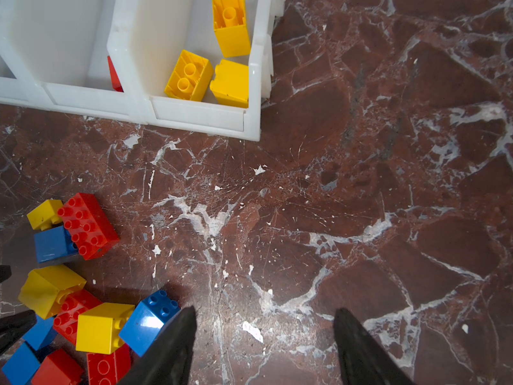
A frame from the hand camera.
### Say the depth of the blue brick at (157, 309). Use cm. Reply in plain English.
The blue brick at (157, 309) lies at roughly 21.3 cm from the camera.

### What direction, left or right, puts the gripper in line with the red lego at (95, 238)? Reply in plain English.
To bring the tool in line with the red lego at (95, 238), nudge it left.

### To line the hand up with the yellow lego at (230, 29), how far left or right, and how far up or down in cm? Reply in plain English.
The planar move that aligns the end effector with the yellow lego at (230, 29) is 2.8 cm to the left and 12.5 cm up.

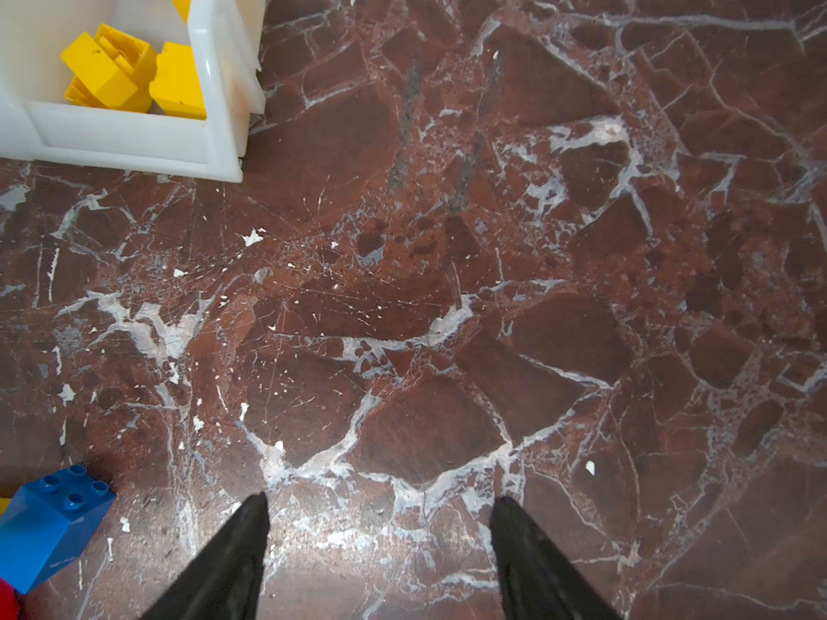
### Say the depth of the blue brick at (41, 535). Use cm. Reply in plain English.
The blue brick at (41, 535) lies at roughly 17.5 cm from the camera.

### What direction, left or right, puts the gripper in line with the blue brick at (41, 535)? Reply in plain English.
To bring the tool in line with the blue brick at (41, 535), nudge it left.

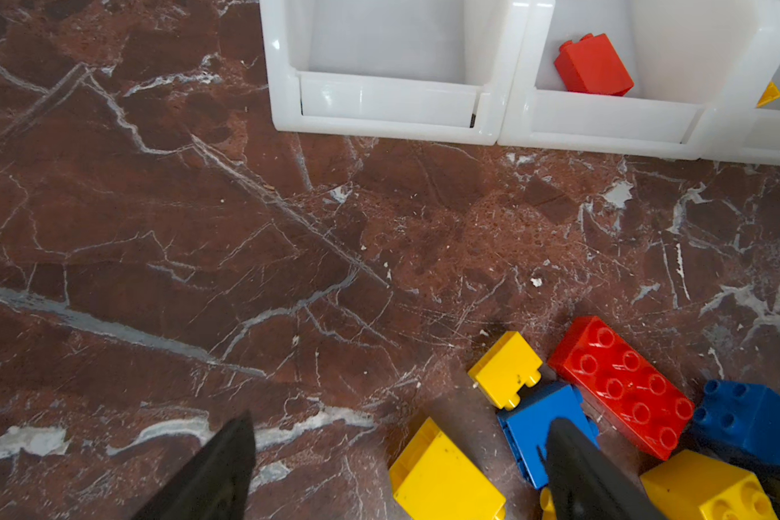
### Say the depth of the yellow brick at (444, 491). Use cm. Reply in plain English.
The yellow brick at (444, 491) lies at roughly 16.6 cm from the camera.

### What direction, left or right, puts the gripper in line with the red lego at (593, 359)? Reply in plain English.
To bring the tool in line with the red lego at (593, 359), nudge it right.

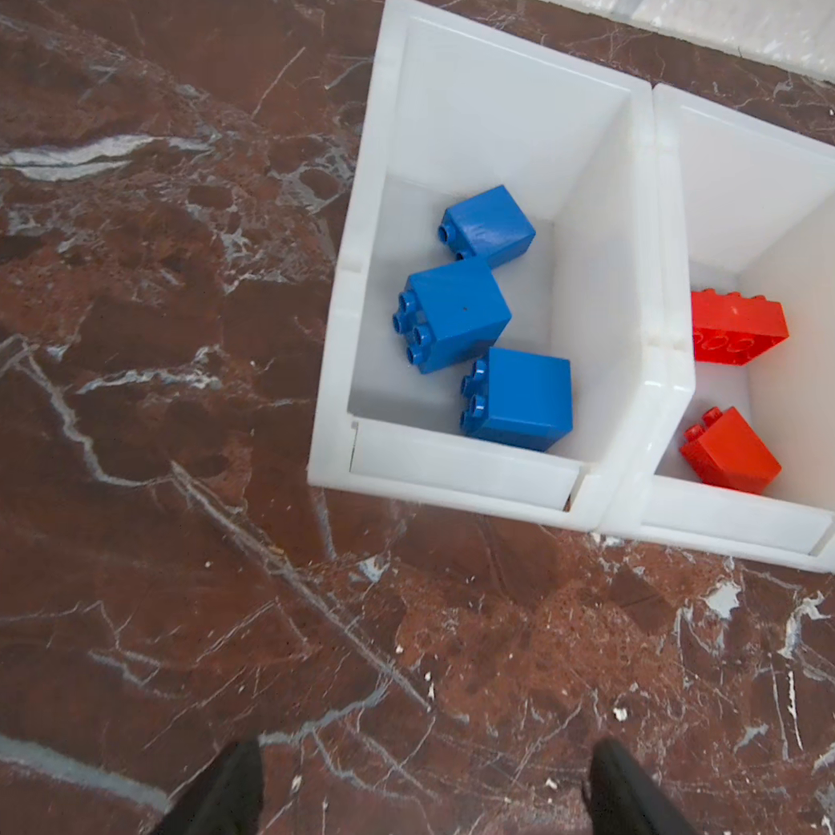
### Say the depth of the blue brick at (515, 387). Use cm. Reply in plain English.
The blue brick at (515, 387) lies at roughly 23.1 cm from the camera.

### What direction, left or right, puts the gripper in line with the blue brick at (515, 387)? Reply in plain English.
To bring the tool in line with the blue brick at (515, 387), nudge it right.

